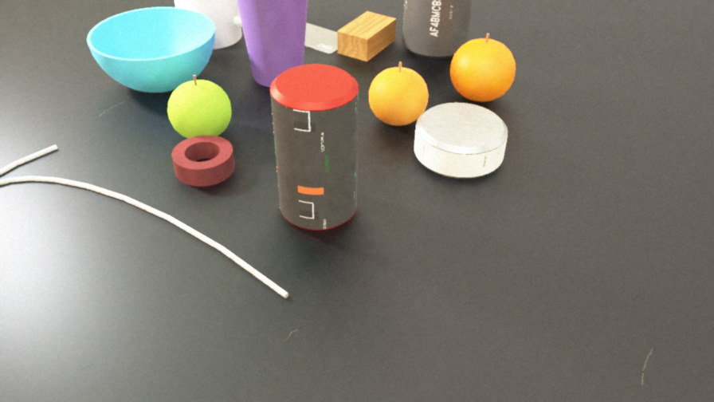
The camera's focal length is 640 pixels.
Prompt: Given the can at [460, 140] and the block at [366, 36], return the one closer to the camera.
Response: The can.

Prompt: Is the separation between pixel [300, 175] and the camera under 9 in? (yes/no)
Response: No.

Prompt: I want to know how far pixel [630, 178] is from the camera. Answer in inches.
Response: ~23.4 in.

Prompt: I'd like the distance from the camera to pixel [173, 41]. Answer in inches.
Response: ~29.6 in.

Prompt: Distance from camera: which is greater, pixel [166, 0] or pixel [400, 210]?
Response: Pixel [166, 0].

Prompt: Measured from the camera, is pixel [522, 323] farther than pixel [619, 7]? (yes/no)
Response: No.

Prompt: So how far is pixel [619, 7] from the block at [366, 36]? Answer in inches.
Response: ~15.6 in.

